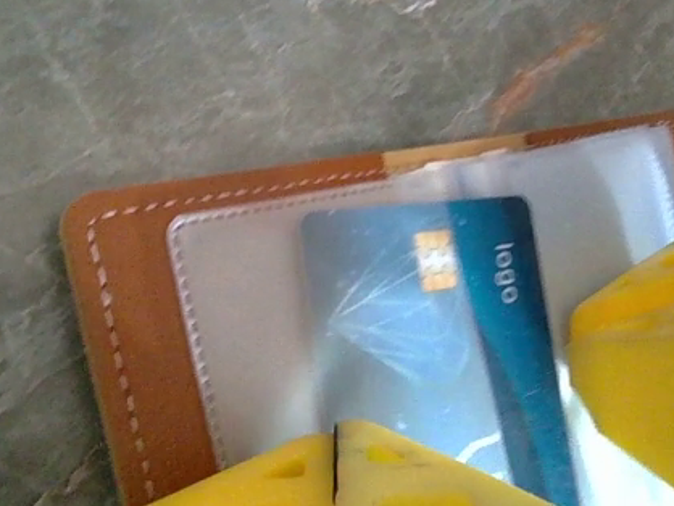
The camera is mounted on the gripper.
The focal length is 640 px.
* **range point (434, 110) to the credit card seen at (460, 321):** 46 mm.
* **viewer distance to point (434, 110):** 134 mm.
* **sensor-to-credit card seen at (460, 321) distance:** 117 mm.
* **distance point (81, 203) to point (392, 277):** 52 mm.
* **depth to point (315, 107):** 118 mm.
